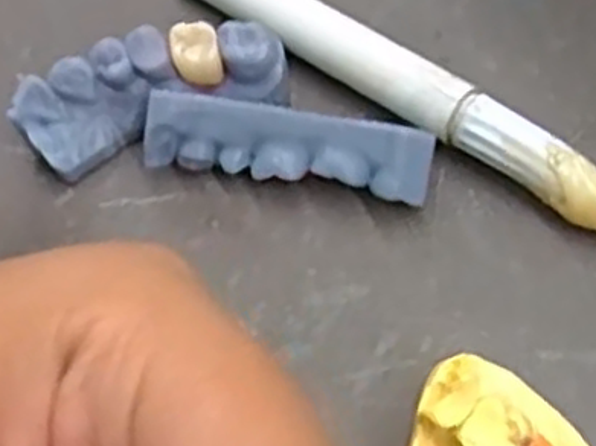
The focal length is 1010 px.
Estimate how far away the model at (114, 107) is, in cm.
19.2
